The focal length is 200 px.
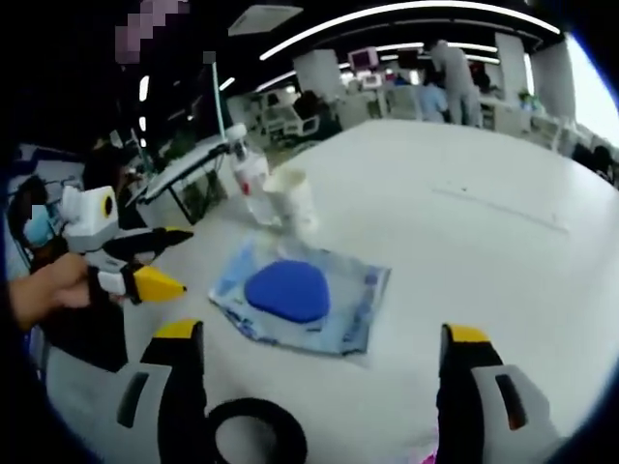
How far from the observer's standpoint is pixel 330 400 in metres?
0.13

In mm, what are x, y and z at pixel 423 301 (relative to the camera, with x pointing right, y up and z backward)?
(103, -65, -177)

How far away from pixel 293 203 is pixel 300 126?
2953 millimetres

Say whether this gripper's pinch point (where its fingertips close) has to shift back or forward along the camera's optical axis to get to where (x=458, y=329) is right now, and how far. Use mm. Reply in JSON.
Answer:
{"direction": "back", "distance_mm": 48}

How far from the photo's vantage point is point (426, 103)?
5.402 feet

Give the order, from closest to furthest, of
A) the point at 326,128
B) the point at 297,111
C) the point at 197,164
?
the point at 197,164 < the point at 297,111 < the point at 326,128

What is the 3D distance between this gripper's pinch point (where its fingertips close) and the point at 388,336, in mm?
70

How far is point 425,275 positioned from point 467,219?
0.408ft

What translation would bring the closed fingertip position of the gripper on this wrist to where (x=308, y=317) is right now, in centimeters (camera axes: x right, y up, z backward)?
(-2.2, -2.4, -6.0)

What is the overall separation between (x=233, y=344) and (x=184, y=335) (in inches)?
5.51

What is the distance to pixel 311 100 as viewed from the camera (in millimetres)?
2749

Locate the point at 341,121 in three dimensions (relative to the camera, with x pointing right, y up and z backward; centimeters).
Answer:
(39.5, 199.0, -315.9)

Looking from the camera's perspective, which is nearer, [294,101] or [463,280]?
[463,280]

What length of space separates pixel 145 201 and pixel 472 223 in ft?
2.03

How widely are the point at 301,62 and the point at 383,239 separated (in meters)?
6.07

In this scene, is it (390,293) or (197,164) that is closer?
(390,293)

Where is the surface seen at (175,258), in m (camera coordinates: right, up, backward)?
(-0.306, -0.049, -0.357)

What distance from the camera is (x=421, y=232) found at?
247 mm

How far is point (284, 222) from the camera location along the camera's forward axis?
0.30 m

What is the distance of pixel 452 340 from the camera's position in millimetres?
71

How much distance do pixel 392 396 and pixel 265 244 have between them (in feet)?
0.88

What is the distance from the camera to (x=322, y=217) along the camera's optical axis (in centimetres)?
32.8

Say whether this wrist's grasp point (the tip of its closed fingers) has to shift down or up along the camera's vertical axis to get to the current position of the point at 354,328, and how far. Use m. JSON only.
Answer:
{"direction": "down", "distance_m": 0.025}

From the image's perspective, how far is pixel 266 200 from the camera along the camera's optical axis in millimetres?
318

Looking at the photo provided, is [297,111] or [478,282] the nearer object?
[478,282]

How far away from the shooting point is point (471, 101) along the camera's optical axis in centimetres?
147.8

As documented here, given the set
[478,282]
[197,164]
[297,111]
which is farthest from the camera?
[297,111]
